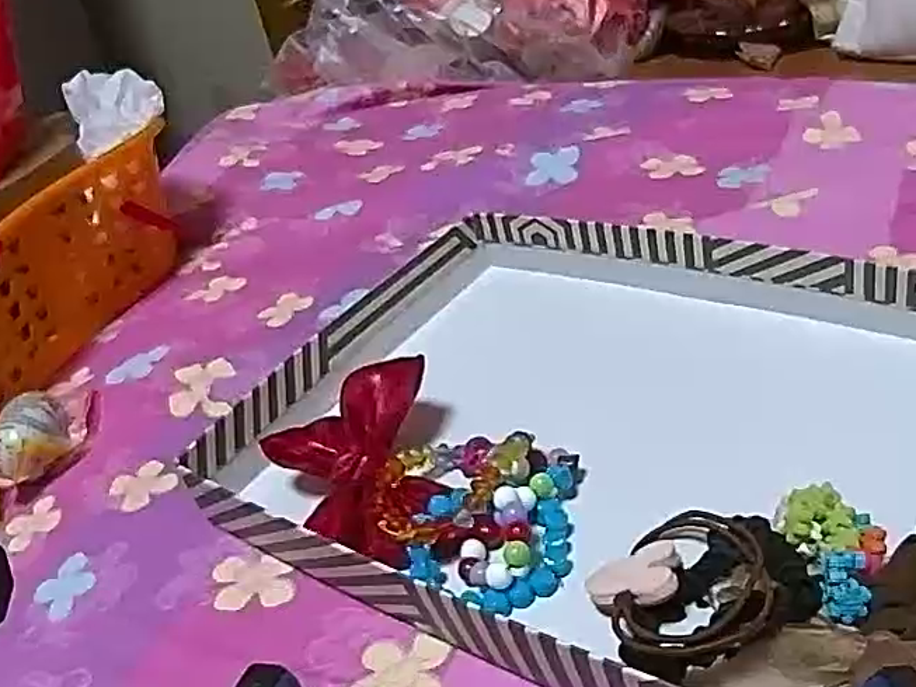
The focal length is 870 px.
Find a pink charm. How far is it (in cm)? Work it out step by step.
Pixel: (648, 574)
Edge pixels: (590, 597), (679, 564)
Size in the image = √((679 - 590)² + (597 - 564)²) = 95 px
True size ≈ 3.2 cm
Distance = focal length · true size / size in the image = 870 · 3.2 / 95 = 29.3 cm
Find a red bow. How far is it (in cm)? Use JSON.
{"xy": [345, 447], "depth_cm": 35.8}
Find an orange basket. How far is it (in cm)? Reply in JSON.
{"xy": [65, 264], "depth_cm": 52.5}
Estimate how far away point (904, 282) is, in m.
0.355
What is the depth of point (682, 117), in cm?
64.9
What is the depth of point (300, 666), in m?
0.301
